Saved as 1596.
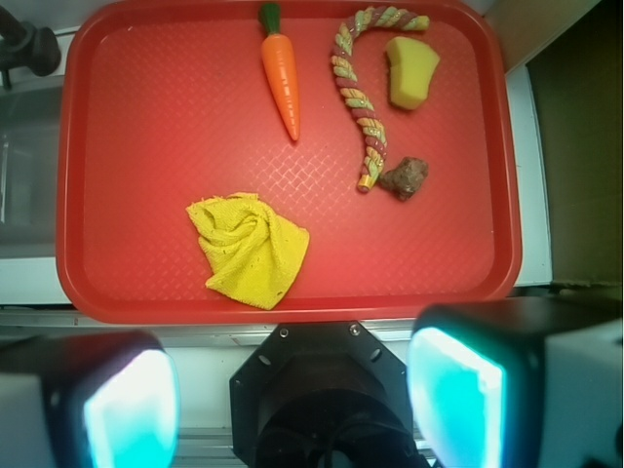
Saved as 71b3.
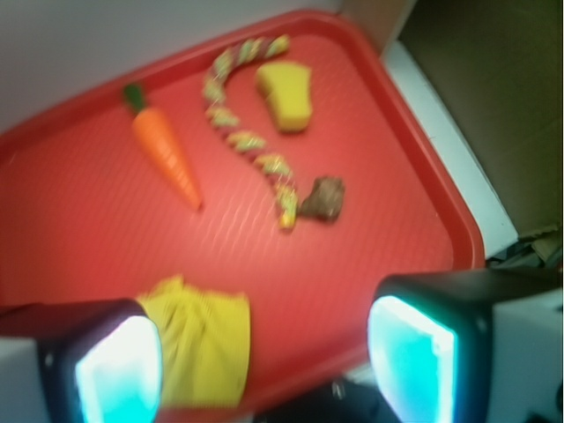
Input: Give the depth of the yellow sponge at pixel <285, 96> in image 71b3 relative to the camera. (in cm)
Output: ~23.5 centimetres
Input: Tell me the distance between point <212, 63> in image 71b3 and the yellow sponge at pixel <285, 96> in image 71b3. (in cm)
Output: ~8.8 centimetres
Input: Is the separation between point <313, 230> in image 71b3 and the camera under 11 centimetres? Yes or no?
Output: No
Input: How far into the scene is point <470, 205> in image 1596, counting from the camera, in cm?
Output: ~29.5 centimetres
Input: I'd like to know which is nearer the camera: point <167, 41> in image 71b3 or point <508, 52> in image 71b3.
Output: Point <508, 52> in image 71b3
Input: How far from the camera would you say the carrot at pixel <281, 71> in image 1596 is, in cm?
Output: ~27.8 centimetres
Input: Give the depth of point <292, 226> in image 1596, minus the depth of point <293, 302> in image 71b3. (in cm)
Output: 4.1 centimetres
